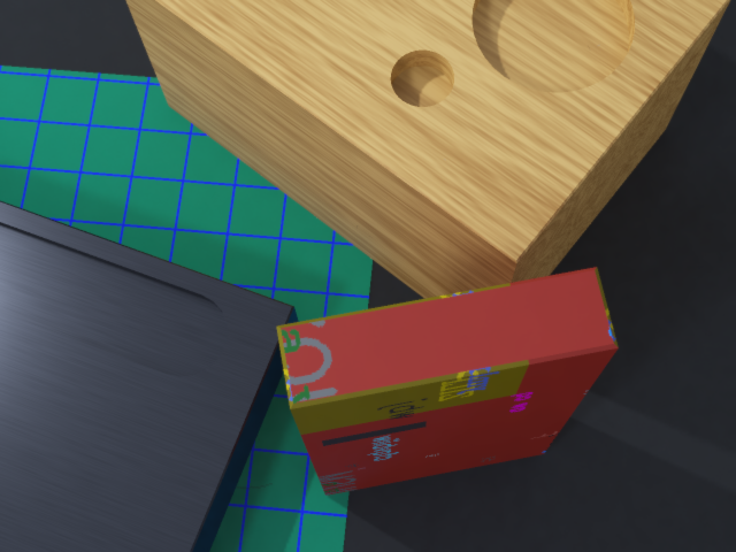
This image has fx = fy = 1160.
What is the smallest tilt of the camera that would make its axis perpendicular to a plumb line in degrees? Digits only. 71
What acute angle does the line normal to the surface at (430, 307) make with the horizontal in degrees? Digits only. 89
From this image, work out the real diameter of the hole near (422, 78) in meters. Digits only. 0.016
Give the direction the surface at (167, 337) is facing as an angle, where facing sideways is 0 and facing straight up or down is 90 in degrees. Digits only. 90
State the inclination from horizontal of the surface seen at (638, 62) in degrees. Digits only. 0
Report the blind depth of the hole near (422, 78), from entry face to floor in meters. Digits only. 0.008
